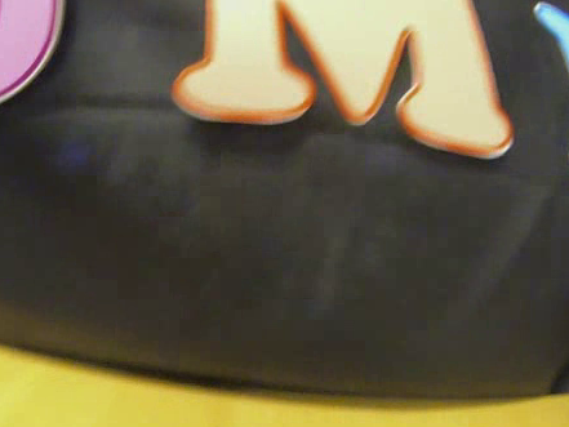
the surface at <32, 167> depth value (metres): 0.339
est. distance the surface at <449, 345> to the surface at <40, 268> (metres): 0.483
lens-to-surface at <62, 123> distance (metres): 0.336
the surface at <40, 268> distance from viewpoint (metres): 0.368
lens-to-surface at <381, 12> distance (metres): 0.378
